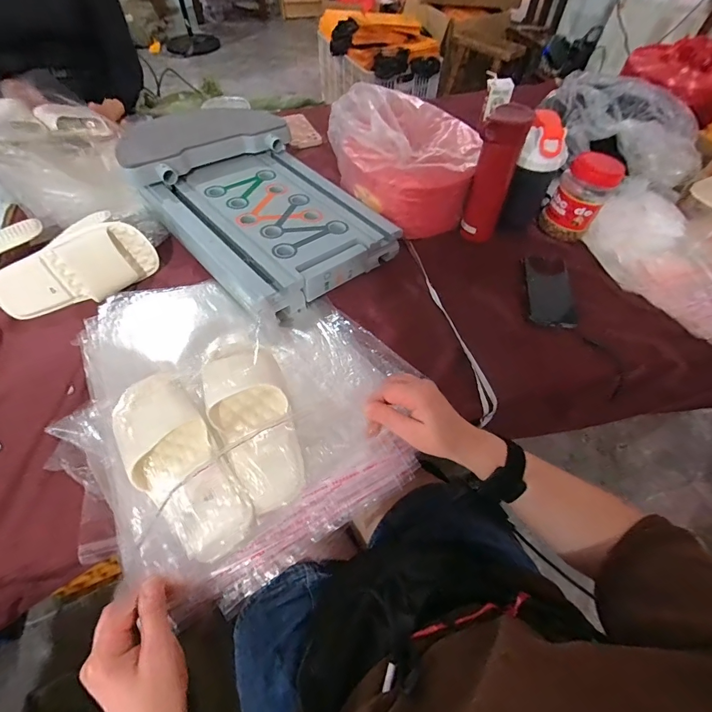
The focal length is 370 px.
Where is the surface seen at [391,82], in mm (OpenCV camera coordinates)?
(217, -1654, 2262)

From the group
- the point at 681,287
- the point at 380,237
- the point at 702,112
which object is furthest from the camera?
the point at 702,112

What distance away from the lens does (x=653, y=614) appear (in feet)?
0.981

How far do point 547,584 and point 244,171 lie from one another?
873 millimetres

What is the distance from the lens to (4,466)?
48.5cm

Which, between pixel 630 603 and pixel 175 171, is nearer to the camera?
pixel 630 603

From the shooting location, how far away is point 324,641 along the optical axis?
17.03 inches

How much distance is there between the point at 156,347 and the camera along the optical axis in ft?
1.761

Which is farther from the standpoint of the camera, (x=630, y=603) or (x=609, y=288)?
(x=609, y=288)

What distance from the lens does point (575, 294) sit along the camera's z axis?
0.683 meters

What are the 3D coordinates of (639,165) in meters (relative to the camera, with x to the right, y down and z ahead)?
(0.678, -0.456, 0.896)

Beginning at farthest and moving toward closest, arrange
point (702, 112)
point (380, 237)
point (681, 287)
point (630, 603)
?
point (702, 112), point (681, 287), point (380, 237), point (630, 603)

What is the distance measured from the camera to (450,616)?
1.275 ft

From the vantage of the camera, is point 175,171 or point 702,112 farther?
point 702,112

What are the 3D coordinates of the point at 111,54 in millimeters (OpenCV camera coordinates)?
(-698, -861, 1068)

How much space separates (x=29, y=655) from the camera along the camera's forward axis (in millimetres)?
939

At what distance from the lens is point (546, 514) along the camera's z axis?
0.422 meters

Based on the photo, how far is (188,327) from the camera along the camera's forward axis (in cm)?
57.0

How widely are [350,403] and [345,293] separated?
27.0 cm

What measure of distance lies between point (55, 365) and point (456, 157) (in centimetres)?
76.5

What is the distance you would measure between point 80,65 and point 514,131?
1.243m

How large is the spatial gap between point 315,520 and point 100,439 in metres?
0.291

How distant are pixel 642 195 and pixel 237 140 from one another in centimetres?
88.9
